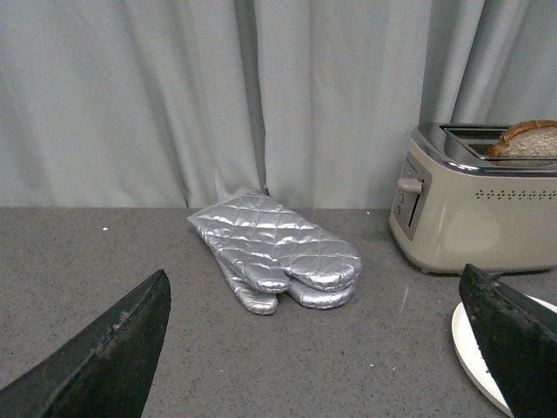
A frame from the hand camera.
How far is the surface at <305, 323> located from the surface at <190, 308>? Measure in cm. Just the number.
15.3
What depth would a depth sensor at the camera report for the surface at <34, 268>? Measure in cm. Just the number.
51.6
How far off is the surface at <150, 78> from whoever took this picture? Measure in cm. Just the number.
54.5
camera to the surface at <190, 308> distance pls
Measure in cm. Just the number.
46.0
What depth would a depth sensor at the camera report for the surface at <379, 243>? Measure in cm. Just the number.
58.7
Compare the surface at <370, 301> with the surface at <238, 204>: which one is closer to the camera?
surface at <370, 301>
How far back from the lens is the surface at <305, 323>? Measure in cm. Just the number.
44.5
